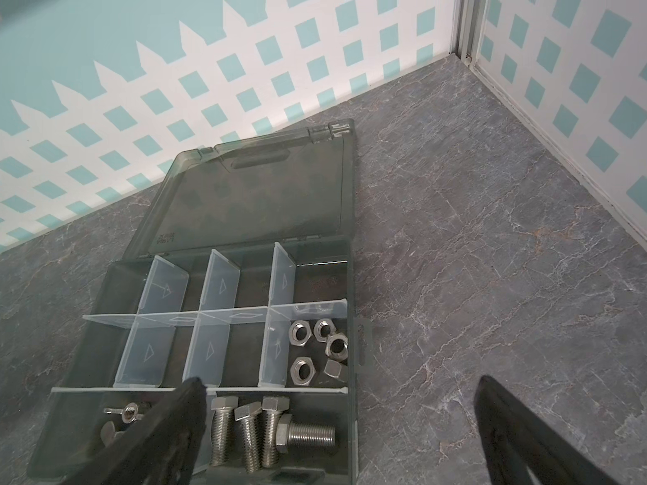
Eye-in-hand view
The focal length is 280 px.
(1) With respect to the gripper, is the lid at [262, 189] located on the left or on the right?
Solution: Left!
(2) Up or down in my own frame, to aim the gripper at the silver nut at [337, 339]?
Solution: Go down.
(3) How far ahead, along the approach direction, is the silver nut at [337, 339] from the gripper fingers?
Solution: I'd say 5.5 inches.
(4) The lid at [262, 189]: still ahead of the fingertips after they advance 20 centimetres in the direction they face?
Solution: Yes
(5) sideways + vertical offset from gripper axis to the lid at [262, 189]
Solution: Go 4.2 inches left and 1.4 inches down.
